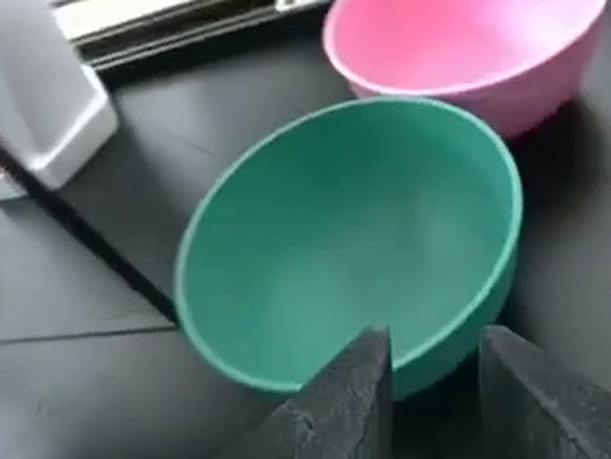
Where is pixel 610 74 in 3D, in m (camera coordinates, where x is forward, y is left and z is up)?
(0.347, -0.177, 0.091)

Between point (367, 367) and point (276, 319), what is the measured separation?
0.705 ft

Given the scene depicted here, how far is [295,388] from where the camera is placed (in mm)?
216

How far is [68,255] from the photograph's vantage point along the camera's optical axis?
438 mm

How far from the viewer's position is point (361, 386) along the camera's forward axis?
0.079 metres

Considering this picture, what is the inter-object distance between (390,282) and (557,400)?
0.767 feet

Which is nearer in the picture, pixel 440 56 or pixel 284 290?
pixel 284 290

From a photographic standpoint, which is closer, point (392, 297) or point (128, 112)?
point (392, 297)

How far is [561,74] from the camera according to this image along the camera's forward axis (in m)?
0.281

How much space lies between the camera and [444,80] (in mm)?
378

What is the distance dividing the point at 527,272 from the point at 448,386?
0.068m

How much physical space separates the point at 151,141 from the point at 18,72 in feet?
0.313

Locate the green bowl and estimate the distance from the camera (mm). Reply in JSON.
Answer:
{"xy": [357, 257], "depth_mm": 318}

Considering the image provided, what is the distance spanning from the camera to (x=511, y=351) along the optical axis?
90mm

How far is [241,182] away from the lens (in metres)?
0.304

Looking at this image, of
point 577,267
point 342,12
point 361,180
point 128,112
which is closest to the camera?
point 577,267

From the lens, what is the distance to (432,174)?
29.8 cm

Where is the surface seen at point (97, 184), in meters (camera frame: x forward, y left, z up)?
(0.478, 0.150, 0.033)
